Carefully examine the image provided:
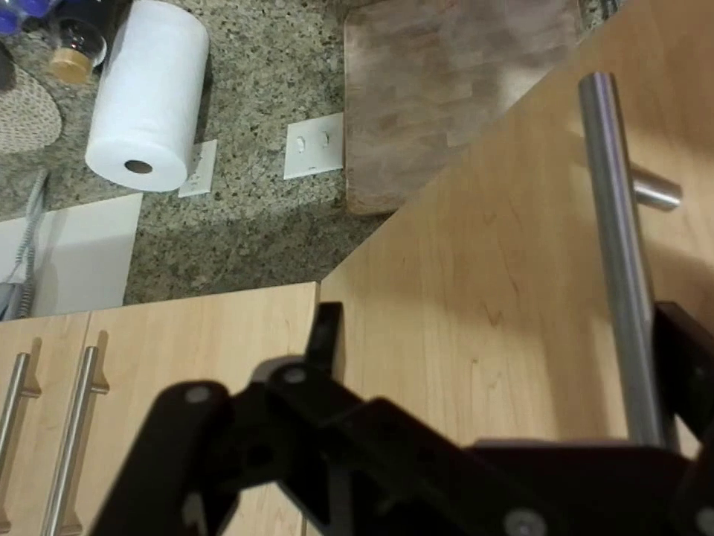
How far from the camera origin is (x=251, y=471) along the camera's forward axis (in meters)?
0.115

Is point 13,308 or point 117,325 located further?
point 13,308

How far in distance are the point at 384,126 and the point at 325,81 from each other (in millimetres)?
221

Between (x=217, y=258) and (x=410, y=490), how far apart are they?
0.927 meters

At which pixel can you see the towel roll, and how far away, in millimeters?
(150, 82), 906 millimeters

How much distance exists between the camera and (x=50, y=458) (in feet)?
1.829

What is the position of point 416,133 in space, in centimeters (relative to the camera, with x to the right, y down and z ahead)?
(9.4, -20.9, 84.5)

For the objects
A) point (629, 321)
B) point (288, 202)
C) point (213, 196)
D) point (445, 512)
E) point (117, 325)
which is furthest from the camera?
point (213, 196)

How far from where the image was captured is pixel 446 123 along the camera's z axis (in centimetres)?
82.8

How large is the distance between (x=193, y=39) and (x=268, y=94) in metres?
0.160

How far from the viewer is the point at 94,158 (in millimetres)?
903

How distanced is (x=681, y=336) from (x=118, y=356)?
0.555m

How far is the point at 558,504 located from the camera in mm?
81

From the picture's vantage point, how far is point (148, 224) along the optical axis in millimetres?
1066

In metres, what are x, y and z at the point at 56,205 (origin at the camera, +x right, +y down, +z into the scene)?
(-0.636, -0.134, 1.207)

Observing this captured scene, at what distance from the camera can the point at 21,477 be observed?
0.559 m

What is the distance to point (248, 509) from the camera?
0.457 metres

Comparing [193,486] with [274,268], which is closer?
[193,486]
